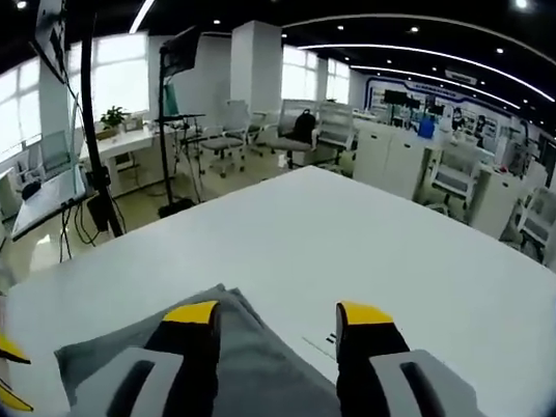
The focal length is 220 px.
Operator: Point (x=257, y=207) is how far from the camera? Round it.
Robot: About 61 cm from the camera.
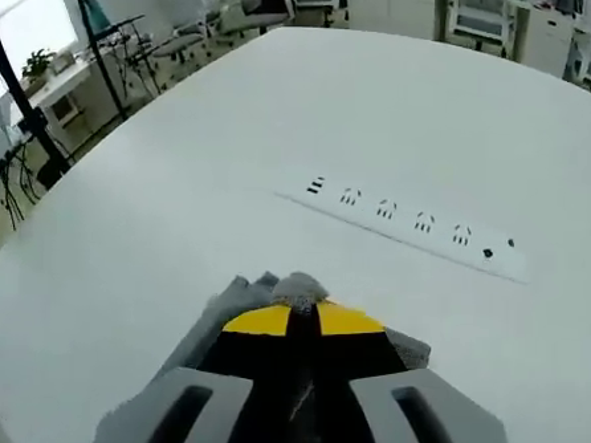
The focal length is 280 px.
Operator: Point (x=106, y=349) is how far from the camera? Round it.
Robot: About 22 cm from the camera.
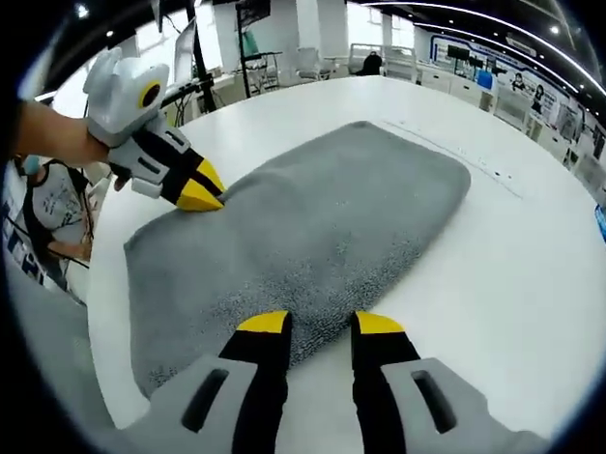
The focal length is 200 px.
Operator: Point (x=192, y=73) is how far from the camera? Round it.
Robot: About 45 cm from the camera.
